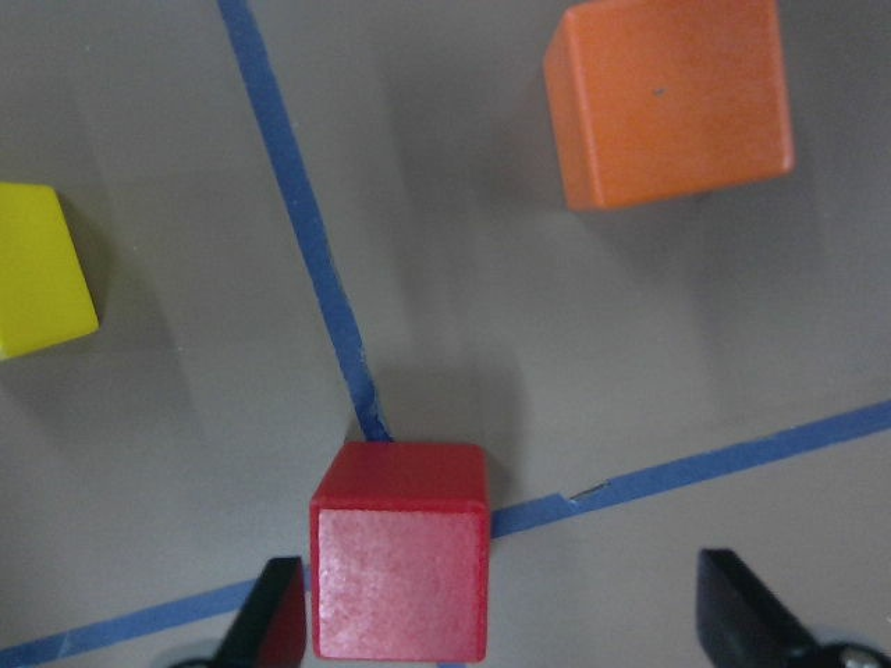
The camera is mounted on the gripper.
Question: If the photo were rotated 90 degrees clockwise, would the red block at pixel <400, 508> appear below or above the yellow cube at pixel <48, 309>?
Answer: Below.

Question: Viewing this photo on a small screen that starts at the top and scrolls down, which of the yellow cube at pixel <48, 309> or the red block at pixel <400, 508> comes into view last?
Answer: The red block.

Question: If the red block at pixel <400, 508> and the yellow cube at pixel <48, 309> traded places, would the yellow cube at pixel <48, 309> then be on the right or left of the red block at pixel <400, 508> in the photo?
Answer: Right.

